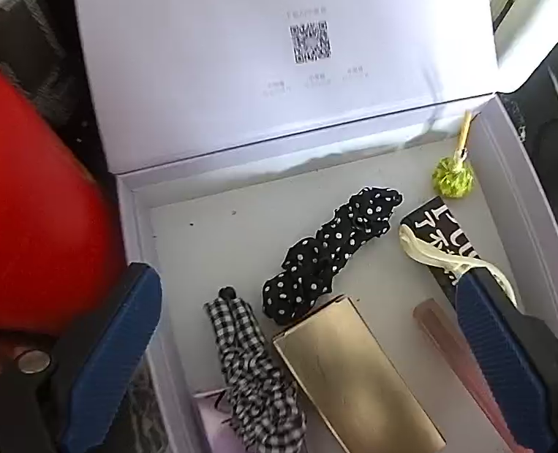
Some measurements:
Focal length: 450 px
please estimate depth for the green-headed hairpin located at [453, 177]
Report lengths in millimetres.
Approximately 259 millimetres.
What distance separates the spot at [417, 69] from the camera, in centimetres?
That's 22.2 centimetres.
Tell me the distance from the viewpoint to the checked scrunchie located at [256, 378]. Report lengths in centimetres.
It's about 21.7 centimetres away.
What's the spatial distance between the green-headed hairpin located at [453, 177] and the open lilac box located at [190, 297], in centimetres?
17.3 centimetres or so.
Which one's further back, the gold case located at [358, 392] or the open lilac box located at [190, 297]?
It's the open lilac box.
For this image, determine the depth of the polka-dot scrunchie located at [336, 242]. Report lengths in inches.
9.7 inches from the camera.
